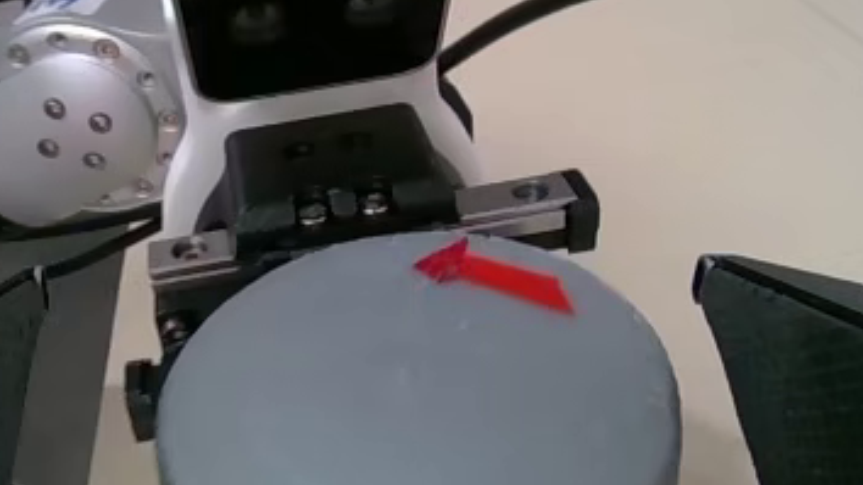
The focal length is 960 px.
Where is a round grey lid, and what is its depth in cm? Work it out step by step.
Location: (420, 474)
Edge pixels: (163, 474), (677, 427)
Apparent size = √((677 - 163)² + (474 - 427)²) = 516 px
Actual size ≈ 4.6 cm
Depth = focal length · actual size / apparent size = 960 · 4.6 / 516 = 8.6 cm
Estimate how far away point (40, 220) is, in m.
0.266
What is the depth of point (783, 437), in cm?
8.6
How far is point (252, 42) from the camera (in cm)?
15.0
